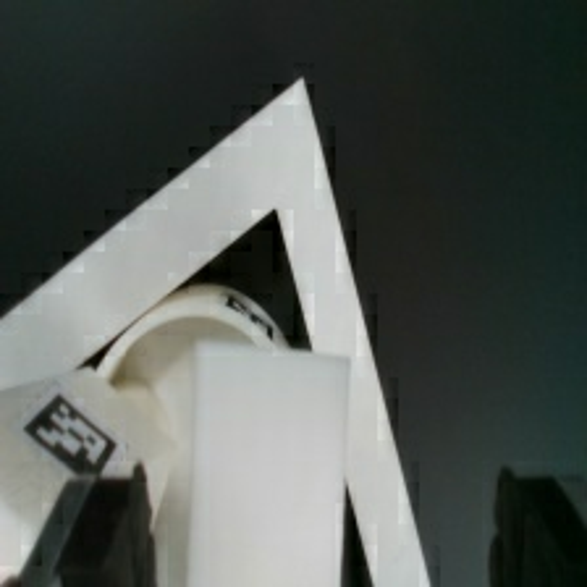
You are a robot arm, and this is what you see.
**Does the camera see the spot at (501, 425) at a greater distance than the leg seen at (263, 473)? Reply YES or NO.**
YES.

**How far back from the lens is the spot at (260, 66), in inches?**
6.9 in.

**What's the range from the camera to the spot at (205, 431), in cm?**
9.1 cm.

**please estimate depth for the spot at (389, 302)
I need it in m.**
0.185 m.

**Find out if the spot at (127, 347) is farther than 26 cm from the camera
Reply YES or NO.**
NO.

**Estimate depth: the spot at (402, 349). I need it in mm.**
186 mm.

